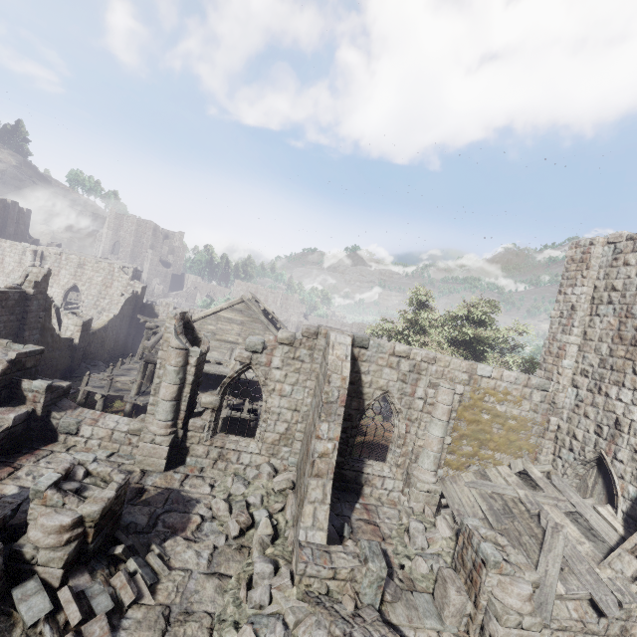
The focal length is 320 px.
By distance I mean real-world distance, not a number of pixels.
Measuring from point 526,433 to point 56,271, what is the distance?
135 feet

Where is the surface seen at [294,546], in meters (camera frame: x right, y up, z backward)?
(-0.64, -5.99, -8.35)

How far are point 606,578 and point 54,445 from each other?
1724 centimetres

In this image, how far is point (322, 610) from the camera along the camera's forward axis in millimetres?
6676

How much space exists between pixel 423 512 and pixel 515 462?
4.43m

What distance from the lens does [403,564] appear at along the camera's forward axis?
9227mm

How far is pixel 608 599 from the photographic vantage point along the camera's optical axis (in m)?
8.02

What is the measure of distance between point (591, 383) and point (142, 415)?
16.9 metres

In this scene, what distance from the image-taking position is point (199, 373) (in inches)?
476

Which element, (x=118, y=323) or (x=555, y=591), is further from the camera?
(x=118, y=323)

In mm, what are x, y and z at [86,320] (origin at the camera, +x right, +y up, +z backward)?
(-17672, -189, -24219)

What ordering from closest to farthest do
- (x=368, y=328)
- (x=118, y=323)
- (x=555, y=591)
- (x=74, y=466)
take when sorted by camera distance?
(x=74, y=466) < (x=555, y=591) < (x=368, y=328) < (x=118, y=323)

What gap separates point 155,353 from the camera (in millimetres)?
17172

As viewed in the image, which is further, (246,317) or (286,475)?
(246,317)

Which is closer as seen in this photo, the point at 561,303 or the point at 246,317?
the point at 561,303

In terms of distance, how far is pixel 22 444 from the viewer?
10.8 meters

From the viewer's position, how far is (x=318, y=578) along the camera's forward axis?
729 centimetres

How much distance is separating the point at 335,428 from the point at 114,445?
27.2 ft

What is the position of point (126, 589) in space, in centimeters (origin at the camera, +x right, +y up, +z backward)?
(-392, -555, -652)

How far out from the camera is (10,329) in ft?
58.0

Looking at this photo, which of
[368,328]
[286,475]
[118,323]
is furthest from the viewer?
[118,323]

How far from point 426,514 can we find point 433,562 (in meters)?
2.45

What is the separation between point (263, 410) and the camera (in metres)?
12.1
